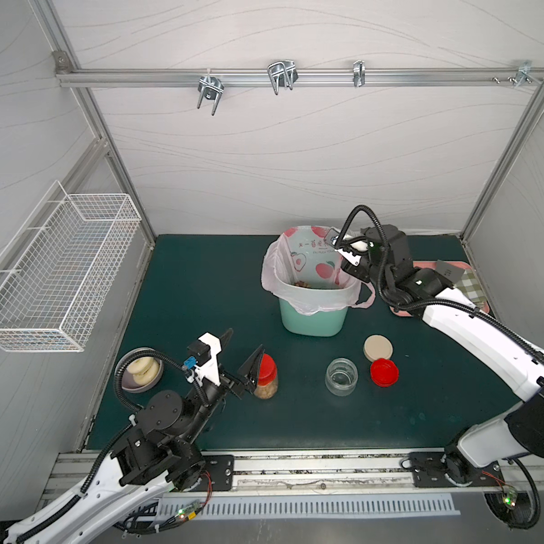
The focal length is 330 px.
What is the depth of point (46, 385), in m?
0.723
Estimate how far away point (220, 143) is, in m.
0.983
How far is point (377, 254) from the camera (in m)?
0.581
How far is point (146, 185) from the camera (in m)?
1.093
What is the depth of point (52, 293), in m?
0.689
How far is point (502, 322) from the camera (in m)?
1.070
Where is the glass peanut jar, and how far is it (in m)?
(342, 374), 0.904 m
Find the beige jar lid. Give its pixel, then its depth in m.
(377, 346), 0.942 m
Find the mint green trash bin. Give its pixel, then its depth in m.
(330, 322), 0.933 m
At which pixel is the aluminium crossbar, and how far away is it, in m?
(490, 77), 0.813 m
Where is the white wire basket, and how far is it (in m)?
(55, 284), 0.702 m
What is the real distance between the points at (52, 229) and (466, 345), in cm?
84.5
